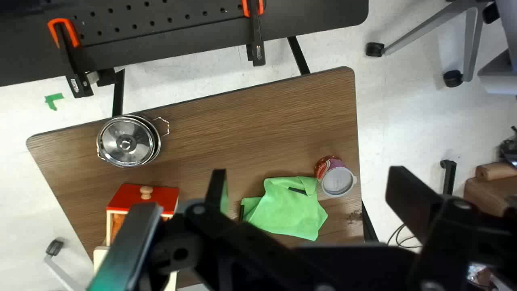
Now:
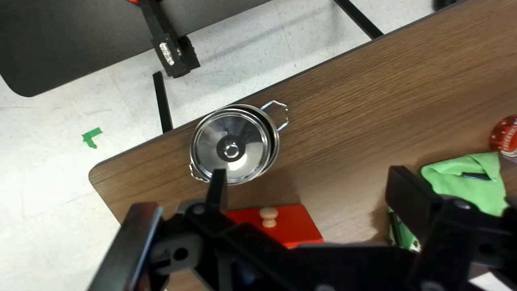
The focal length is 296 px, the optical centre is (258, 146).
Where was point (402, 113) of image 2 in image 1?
[255, 141]
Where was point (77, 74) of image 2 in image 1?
[21, 80]
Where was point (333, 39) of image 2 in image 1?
[279, 59]
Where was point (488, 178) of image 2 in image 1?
[306, 194]
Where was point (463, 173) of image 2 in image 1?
[289, 188]
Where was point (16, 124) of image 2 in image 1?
out of view
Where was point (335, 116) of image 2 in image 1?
[207, 134]
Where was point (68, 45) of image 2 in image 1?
[17, 62]
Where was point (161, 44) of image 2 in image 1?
[72, 79]
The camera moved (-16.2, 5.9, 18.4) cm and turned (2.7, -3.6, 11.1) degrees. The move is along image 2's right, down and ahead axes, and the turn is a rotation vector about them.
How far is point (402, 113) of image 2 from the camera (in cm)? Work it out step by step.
In image 1: (255, 141)
Lens distortion: small
With the camera's turn undone = (255, 141) rotated by (-2.7, 3.6, -11.1) degrees = (274, 154)
Parallax in x = 274 - 402 = -128 px
Pixels from centre = 274 - 258 = 16 px
Depth = (focal length * move right - pixels from centre * move ahead) / parallax = (296 * (-16.2) - 16 * 18.4) / (-128) = (-4795.2 - 294.4) / (-128) = -5089.6 / (-128) = 39.8 cm
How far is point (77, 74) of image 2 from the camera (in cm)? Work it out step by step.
In image 1: (21, 80)
Lens distortion: small
With the camera's turn undone = (21, 80) rotated by (-2.7, 3.6, -11.1) degrees = (45, 140)
Parallax in y = 140 - 74 = 66 px
Pixels from centre = 140 - 146 = -6 px
Depth = (focal length * move down - pixels from centre * move ahead) / parallax = (296 * 5.9 - (-6) * 18.4) / 66 = (1746.4 - (-110.4)) / 66 = 1856.8 / 66 = 28.1 cm
